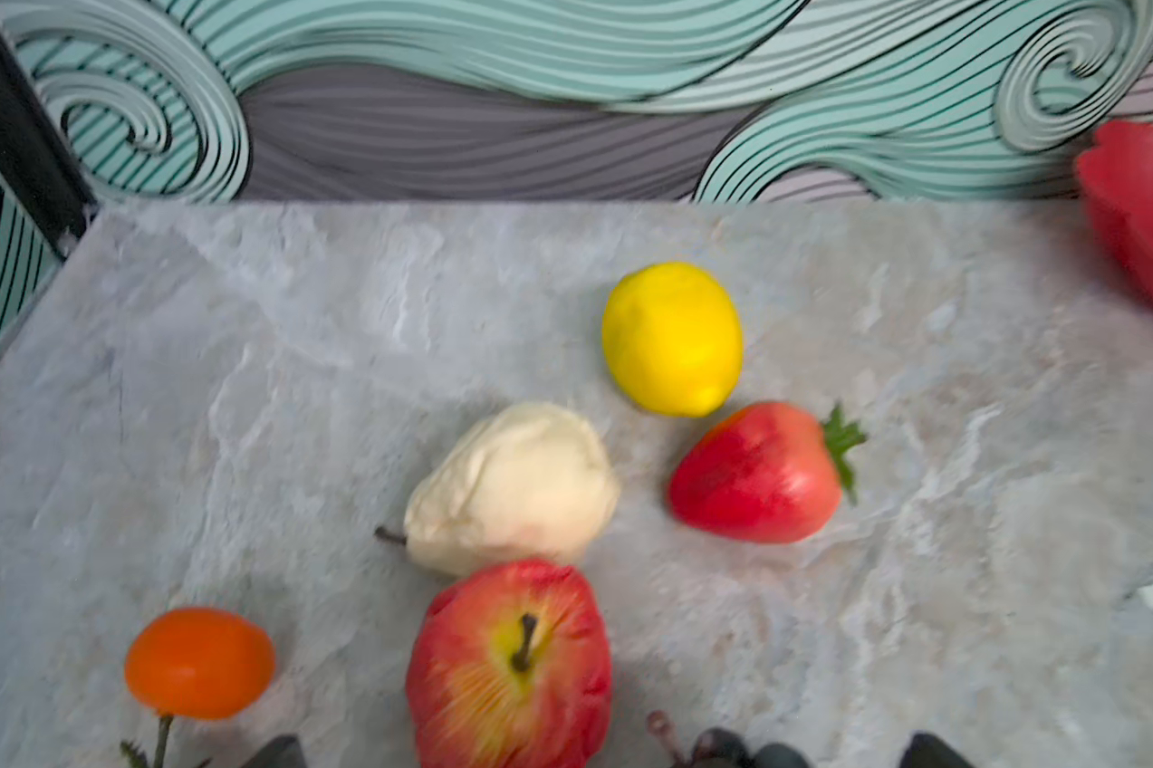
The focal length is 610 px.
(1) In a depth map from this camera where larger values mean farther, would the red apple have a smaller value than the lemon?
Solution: yes
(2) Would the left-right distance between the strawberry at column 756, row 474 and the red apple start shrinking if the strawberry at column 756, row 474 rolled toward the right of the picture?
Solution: no
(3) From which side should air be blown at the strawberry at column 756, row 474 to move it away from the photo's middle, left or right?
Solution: left
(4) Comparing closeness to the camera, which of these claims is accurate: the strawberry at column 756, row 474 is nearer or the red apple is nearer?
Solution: the red apple is nearer
